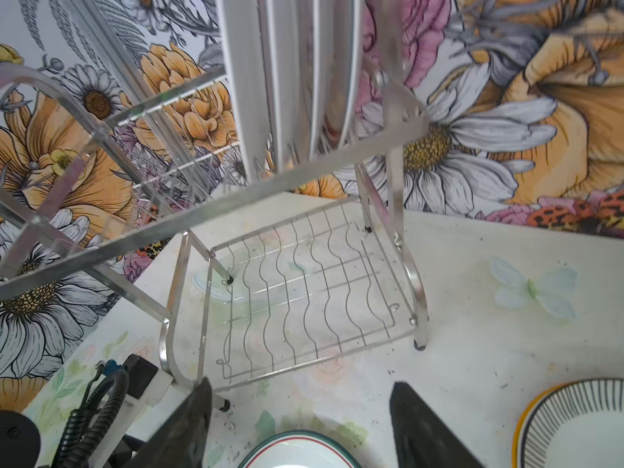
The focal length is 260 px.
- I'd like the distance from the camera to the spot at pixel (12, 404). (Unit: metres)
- 0.510 metres.
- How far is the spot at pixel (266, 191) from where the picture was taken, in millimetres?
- 157 millimetres.
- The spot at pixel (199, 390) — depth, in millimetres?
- 82 millimetres.
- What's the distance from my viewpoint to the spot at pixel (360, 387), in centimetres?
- 36.4 centimetres.
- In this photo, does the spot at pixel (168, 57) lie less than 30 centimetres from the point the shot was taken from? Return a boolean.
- False
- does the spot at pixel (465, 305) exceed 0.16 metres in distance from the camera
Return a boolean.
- True
